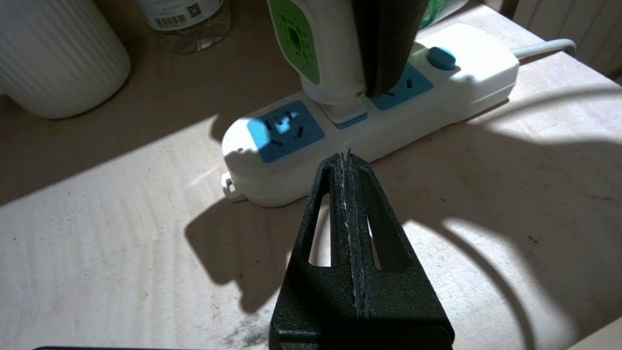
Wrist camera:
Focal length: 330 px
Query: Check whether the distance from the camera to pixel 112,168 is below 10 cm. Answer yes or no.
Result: No.
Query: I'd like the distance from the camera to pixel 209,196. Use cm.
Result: The depth is 20.2 cm.
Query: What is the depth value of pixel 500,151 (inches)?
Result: Maybe 7.4 in.
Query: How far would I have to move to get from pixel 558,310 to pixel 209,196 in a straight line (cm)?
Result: Around 18.3 cm, point to point.
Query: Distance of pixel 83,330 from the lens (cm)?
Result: Maybe 16.6 cm.
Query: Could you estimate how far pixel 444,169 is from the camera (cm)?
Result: It's about 18.5 cm away.
